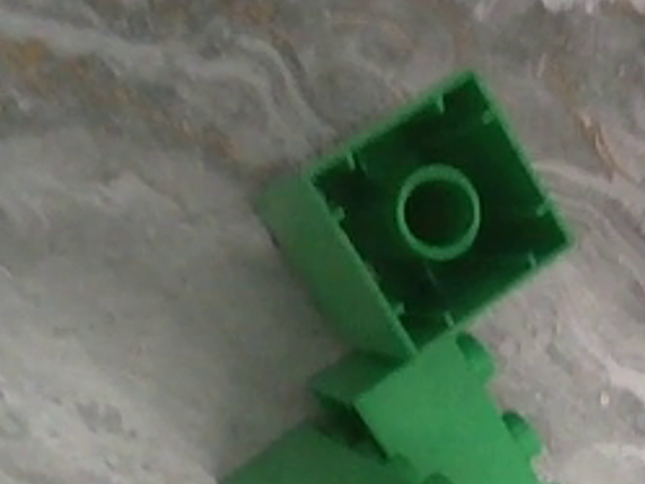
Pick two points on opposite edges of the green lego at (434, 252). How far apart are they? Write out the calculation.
Real size ≈ 3.1 cm
Edges: (365, 136), (472, 316)
Size in pixels = √((472 - 365)² + (316 - 136)²) = 209 px
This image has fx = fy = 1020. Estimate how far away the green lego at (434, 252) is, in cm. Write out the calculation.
Depth = focal length · real size / size in pixels = 1020 · 3.1 / 209 = 15.1 cm
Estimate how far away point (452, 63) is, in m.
0.193
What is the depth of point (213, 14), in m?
0.177
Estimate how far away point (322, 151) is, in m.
0.185
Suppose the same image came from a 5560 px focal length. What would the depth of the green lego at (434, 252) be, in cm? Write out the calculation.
Depth = focal length · real size / size in pixels = 5560 · 3.1 / 209 = 82.5 cm
